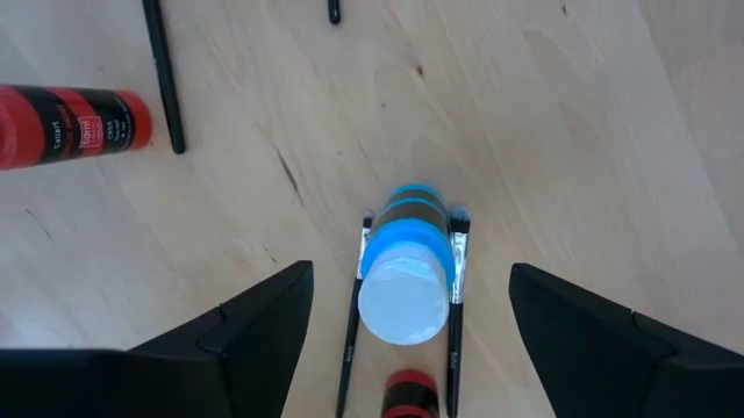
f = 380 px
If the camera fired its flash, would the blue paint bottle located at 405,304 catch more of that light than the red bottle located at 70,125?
yes
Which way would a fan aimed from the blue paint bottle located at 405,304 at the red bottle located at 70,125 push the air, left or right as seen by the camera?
left
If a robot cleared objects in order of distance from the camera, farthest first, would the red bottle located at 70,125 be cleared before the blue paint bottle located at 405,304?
yes
